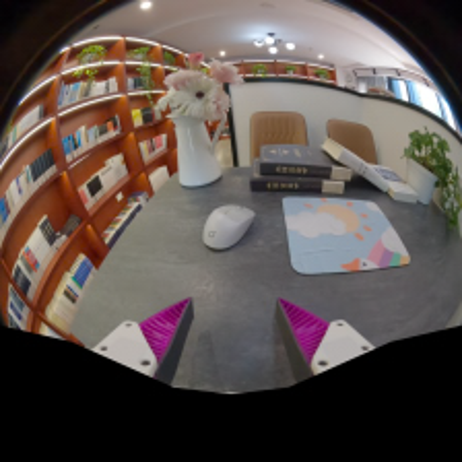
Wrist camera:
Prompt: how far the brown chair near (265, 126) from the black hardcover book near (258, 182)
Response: around 938 millimetres

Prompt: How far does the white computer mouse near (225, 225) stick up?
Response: around 37 millimetres

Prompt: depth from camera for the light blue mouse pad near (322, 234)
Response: around 284 millimetres

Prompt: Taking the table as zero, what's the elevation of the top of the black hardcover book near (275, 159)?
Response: around 70 millimetres

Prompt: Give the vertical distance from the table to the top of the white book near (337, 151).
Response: around 103 millimetres

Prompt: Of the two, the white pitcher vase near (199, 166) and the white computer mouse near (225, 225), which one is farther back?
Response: the white pitcher vase

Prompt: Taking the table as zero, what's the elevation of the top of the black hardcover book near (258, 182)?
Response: around 31 millimetres

